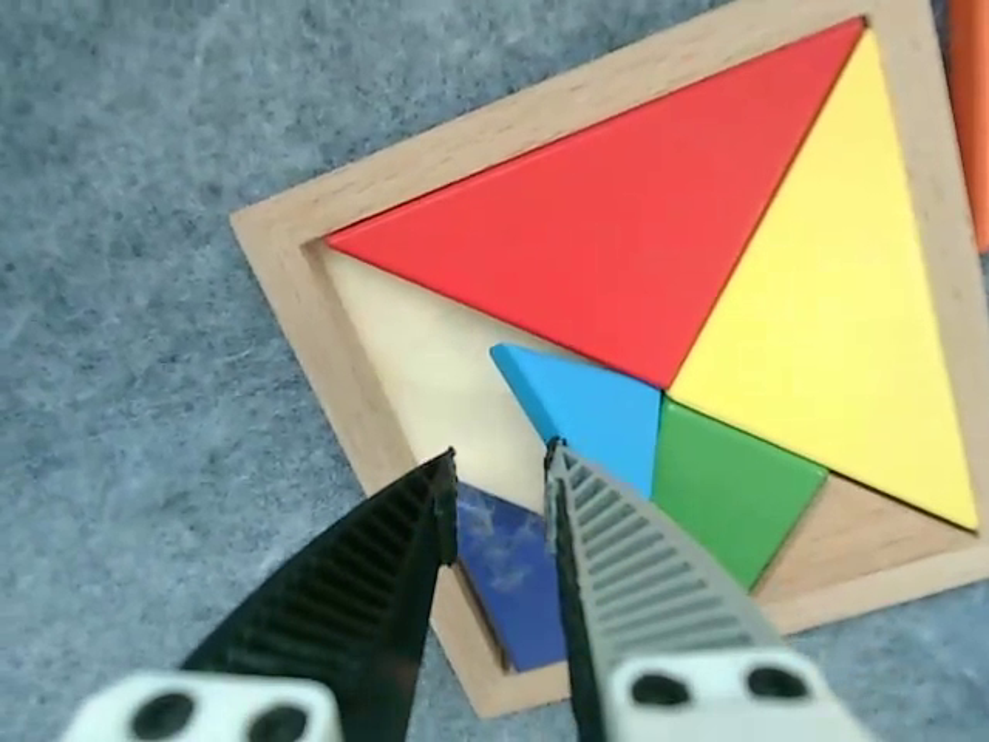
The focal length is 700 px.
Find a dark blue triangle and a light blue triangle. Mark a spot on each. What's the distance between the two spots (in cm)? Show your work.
Dark blue triangle: at (521, 585), depth ≈ 14.8 cm
Light blue triangle: at (594, 408), depth ≈ 13.1 cm
Offset in the image plane ≈ 4.0 cm
Depth offset = 14.8 - 13.1 = 1.7 cm
Straight-line distance = √(offset in the image plane² + depth offset²) = √(4.0² + 1.7²) = 4.3 cm
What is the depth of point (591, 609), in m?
0.090
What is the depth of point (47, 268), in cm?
13.7
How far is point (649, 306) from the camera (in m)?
0.125
